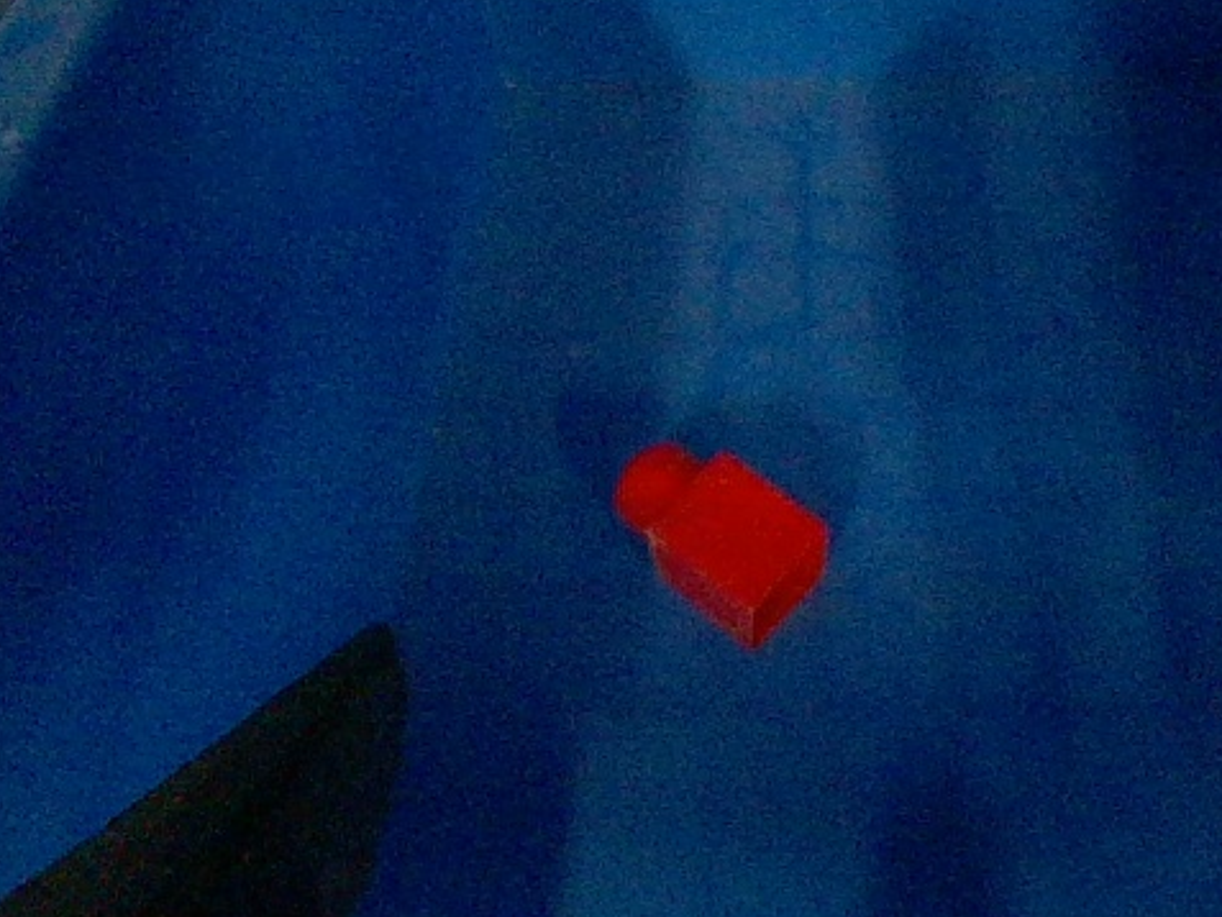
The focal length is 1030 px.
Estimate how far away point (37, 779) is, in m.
0.157
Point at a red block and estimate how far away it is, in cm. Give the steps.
Location: (728, 536)
Edges: (673, 500), (806, 600)
Apparent size = sqrt((806 - 673)^2 + (600 - 500)^2) = 166 px
Actual size: about 4.6 cm
Distance = focal length * actual size / apparent size = 1030 * 4.6 / 166 = 28.5 cm
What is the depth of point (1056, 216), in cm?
37.0
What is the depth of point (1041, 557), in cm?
30.1
